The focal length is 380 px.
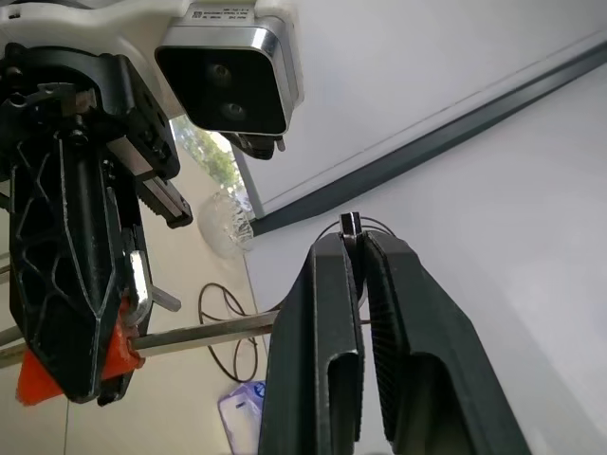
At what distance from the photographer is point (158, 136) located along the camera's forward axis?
13.1 centimetres

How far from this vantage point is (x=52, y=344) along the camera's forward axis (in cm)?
8.7

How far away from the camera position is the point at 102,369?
0.089 metres

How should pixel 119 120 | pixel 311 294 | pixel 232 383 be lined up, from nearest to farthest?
pixel 311 294 < pixel 119 120 < pixel 232 383

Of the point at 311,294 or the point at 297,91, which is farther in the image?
the point at 297,91

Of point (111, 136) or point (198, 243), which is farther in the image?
point (198, 243)

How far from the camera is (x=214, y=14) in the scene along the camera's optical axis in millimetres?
116

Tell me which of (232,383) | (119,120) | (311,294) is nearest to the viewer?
(311,294)

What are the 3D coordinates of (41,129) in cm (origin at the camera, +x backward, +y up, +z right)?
(-10.6, 2.8, -7.4)

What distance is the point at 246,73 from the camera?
118 mm

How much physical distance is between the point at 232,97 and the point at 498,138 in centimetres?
84.1

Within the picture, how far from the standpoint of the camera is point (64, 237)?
92 millimetres

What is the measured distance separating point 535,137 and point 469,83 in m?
0.189

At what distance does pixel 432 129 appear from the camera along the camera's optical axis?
863mm

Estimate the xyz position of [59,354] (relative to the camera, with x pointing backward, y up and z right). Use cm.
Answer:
(-8.7, -3.0, -5.7)

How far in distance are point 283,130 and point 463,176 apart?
2.487 ft

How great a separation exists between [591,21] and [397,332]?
110.4 centimetres

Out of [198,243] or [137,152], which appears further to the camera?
[198,243]

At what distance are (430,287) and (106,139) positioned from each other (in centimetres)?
10.0

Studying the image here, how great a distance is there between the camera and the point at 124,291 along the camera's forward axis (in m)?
0.106

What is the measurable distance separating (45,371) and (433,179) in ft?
2.720

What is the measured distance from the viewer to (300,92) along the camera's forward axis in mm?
141

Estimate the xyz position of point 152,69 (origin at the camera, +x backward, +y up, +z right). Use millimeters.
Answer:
(-128, 55, -51)
